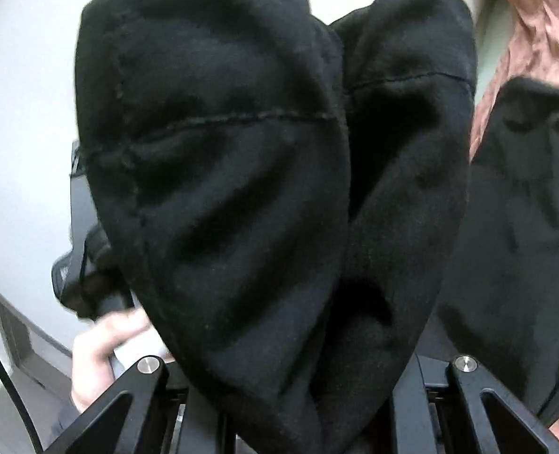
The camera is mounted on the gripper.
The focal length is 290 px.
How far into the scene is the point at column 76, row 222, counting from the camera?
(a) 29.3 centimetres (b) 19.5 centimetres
b
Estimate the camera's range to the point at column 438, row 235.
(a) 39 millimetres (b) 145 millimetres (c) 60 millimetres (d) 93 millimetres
c
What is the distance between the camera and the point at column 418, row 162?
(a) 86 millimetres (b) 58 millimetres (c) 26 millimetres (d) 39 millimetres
b
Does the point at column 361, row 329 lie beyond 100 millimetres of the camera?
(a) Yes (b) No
b
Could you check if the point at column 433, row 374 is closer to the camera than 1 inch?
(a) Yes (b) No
b
